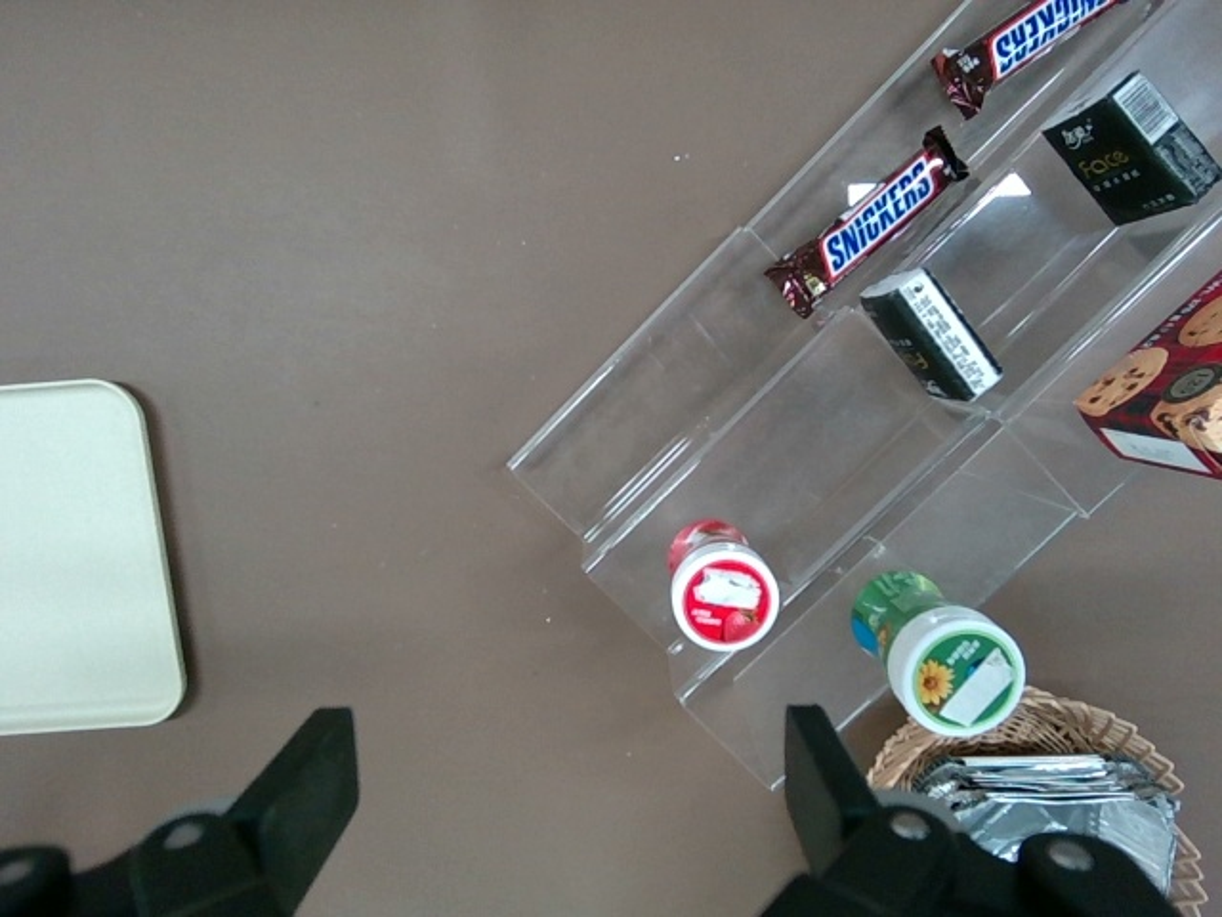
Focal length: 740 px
1. Can I get the width of the green gum, in millimeters? Answer in JSON.
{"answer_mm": 51}
2. Find the distance between the red bottle and the camera. Answer in millimeters. Answer in JSON.
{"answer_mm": 375}
3. Guess the length of the green gum. Answer in millimeters. Answer in JSON.
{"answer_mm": 89}
